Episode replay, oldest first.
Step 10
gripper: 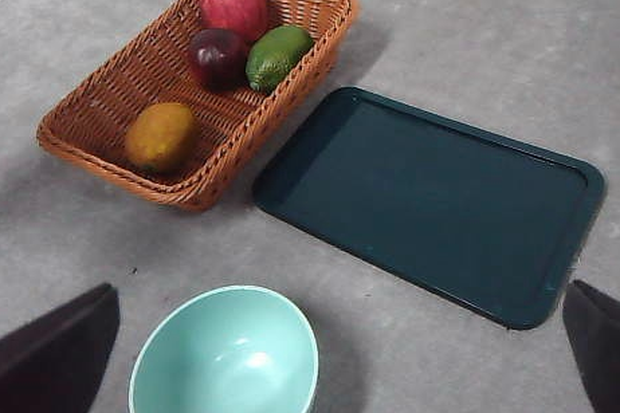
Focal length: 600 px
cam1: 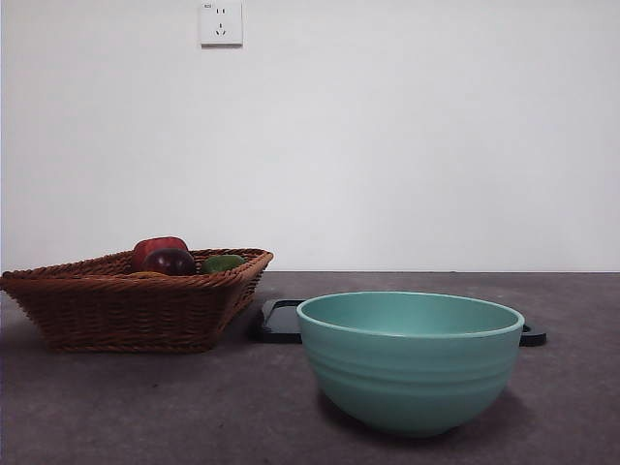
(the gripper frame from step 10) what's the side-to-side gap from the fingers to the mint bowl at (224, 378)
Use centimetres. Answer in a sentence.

The horizontal offset in the image from the tool tip to the mint bowl at (224, 378) is 8.2 cm to the left.

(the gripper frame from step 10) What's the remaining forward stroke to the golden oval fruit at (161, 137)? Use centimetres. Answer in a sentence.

The golden oval fruit at (161, 137) lies ahead of the gripper tips, along the gripper axis, by 39.7 cm.

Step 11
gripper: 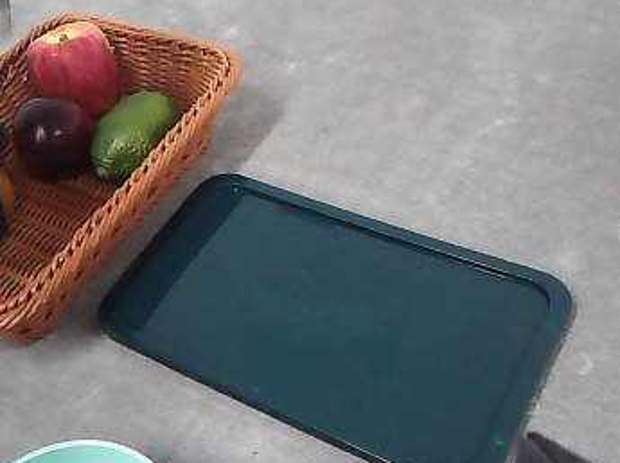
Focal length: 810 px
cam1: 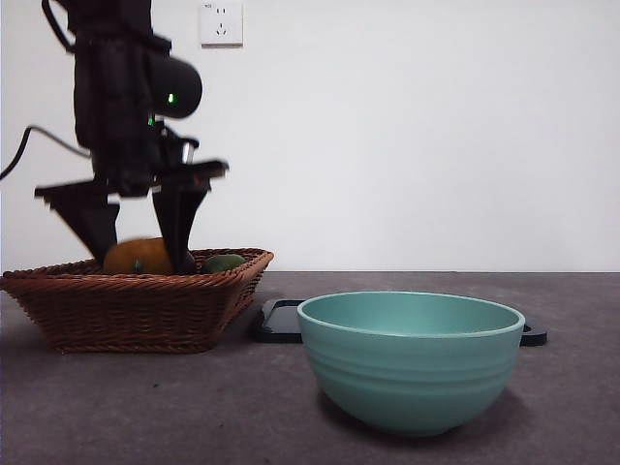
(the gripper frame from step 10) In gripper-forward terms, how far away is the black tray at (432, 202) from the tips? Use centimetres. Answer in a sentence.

Moving straight along its axis, the tool tip reaches the level of the black tray at (432, 202) after 35.2 cm.

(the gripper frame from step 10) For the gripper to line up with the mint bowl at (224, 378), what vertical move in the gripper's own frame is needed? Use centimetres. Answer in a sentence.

In the end effector frame, the vertical misalignment between the approach axis and the mint bowl at (224, 378) is 22.8 cm down.

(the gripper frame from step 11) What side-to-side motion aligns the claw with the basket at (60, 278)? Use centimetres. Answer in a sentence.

The lateral shift required before the jaws line up with the basket at (60, 278) is 9.4 cm to the left.

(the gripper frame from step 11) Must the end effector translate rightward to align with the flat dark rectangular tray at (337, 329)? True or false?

True.

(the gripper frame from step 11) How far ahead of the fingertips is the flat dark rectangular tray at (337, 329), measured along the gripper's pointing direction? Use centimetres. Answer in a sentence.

The approach-axis offset between the TCP and the flat dark rectangular tray at (337, 329) is 35.1 cm.

